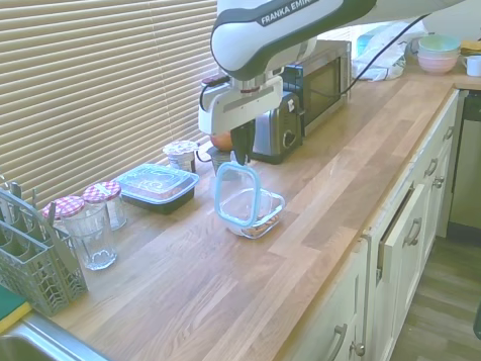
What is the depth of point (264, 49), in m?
0.52
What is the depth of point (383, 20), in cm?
47.5
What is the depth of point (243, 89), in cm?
70.6
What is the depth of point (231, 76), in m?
0.57
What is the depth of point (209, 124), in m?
0.68
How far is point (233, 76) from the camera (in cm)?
56.5
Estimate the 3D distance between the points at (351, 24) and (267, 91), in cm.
32.1
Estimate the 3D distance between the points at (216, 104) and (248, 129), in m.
0.12
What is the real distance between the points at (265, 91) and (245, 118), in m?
0.07
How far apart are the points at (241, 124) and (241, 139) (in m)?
0.03
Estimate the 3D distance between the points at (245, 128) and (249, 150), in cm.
5.3
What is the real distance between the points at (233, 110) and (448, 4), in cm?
38.7
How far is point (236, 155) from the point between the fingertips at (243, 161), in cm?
2.1
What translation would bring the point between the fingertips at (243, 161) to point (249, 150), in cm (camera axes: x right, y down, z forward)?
1.4, -2.2, -1.7
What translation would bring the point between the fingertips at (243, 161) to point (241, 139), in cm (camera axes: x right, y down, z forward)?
0.1, -4.3, -5.1
